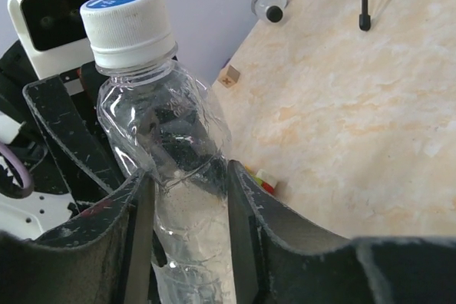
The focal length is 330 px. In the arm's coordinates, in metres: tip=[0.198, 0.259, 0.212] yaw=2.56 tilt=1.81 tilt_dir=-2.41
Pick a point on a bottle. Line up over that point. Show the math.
Bottle: pixel (160, 114)
Where the gripper would land: (193, 167)
Offset right in the image ~ 0.016 m (measured parallel to the ground, though from here the point appears left of the landing spot)
Offset up in the image ~ -0.011 m (measured parallel to the ground, though from here the point appears above the landing spot)
Image right, in the arm's axes = (cos(yaw), sin(yaw)) = (cos(2.56), sin(2.56)) = (-0.836, 0.549)
Image up, in the arm's axes = (-sin(yaw), cos(yaw)) = (-0.549, -0.836)
Move = offset right * image right + offset up * image up = 0.016 * (-0.836, 0.549) + (-0.011) * (-0.549, -0.836) = (-0.007, 0.018) m
Goal = tip + move = (0.198, 0.259) + (-0.007, 0.018) = (0.191, 0.277) m
Distance to move = sqrt((-0.007)**2 + 0.018**2) = 0.019 m
Lined up before moving (within 0.02 m)? 0.019 < 0.02, so yes
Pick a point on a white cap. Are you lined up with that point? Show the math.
White cap: pixel (126, 21)
Where the gripper would land: (193, 167)
Offset right in the image ~ 0.034 m (measured parallel to the ground, though from here the point appears left of the landing spot)
Offset up in the image ~ -0.008 m (measured parallel to the ground, though from here the point appears above the landing spot)
Image right, in the arm's axes = (cos(yaw), sin(yaw)) = (cos(2.56), sin(2.56)) = (-0.836, 0.549)
Image up, in the arm's axes = (-sin(yaw), cos(yaw)) = (-0.549, -0.836)
Move = offset right * image right + offset up * image up = 0.034 * (-0.836, 0.549) + (-0.008) * (-0.549, -0.836) = (-0.024, 0.025) m
Goal = tip + move = (0.198, 0.259) + (-0.024, 0.025) = (0.174, 0.284) m
Distance to move = sqrt((-0.024)**2 + 0.025**2) = 0.035 m
Lined up (within 0.02 m)? 0.035 >= 0.02, so no
